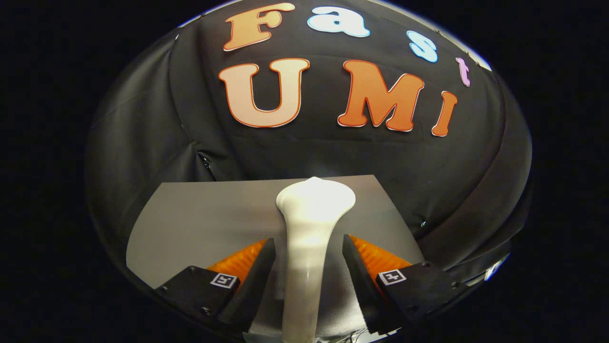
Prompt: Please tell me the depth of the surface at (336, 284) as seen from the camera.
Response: Somewhere near 13.8 cm.

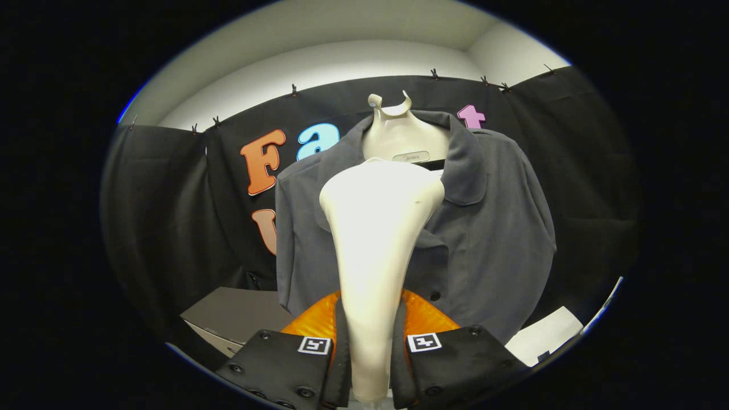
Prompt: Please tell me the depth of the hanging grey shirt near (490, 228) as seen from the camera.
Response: Somewhere near 22.1 cm.

